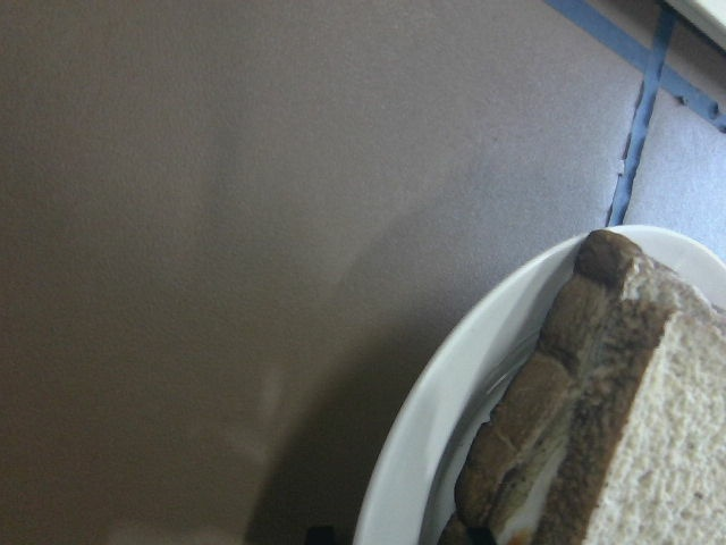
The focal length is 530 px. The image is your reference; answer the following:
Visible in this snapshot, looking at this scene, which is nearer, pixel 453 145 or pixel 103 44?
pixel 103 44

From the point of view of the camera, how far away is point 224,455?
0.15 metres

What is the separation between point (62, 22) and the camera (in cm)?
12.0

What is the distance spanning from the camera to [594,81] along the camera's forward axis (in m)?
0.20

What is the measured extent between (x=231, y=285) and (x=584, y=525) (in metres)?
0.11

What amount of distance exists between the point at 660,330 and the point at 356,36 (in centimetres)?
11.5

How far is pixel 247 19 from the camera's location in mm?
139

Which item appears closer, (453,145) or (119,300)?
(119,300)

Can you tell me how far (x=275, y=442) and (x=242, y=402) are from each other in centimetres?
1.6

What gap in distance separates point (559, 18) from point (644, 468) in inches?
5.95

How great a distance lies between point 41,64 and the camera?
0.12 meters

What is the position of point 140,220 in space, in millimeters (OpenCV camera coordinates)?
(-56, -14, 132)

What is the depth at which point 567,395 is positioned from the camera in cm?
14.4

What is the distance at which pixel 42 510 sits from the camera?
0.13m

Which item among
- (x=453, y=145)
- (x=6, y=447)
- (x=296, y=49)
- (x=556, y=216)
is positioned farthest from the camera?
(x=556, y=216)

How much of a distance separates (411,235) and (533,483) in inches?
3.12

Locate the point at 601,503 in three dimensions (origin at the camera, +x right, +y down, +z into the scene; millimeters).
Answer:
(57, 55, 126)

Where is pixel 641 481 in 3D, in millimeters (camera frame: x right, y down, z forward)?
(70, 52, 133)

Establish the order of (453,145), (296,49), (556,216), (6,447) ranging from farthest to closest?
(556,216) > (453,145) > (296,49) > (6,447)

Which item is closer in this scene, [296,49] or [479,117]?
[296,49]

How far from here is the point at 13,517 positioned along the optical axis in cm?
12.5

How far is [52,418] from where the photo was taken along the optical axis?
5.01 inches
